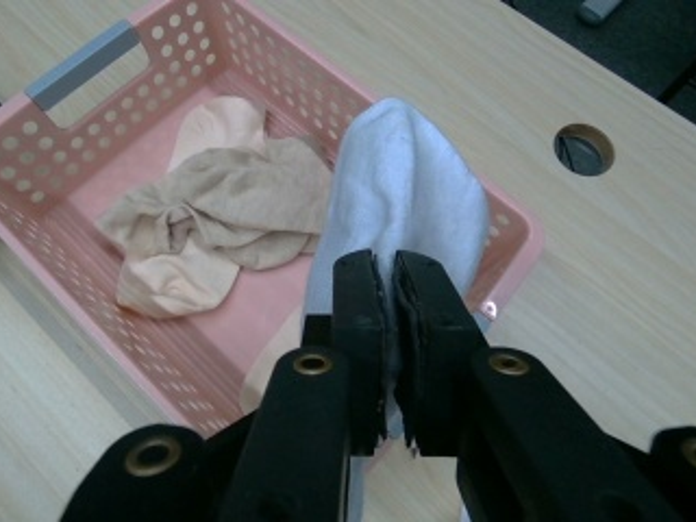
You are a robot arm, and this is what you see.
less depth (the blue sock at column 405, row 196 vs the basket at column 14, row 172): the blue sock
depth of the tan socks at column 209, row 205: 318 millimeters
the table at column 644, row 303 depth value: 342 millimeters
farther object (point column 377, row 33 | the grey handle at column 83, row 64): point column 377, row 33
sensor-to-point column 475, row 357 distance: 73 millimeters
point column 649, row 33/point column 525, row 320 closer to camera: point column 525, row 320
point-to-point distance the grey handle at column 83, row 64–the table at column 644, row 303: 415 millimeters
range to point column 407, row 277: 95 millimeters
